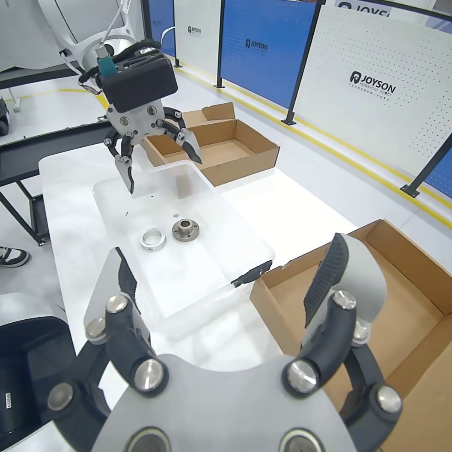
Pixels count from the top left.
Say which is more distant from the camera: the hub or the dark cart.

the dark cart

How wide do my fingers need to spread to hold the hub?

about 56 mm

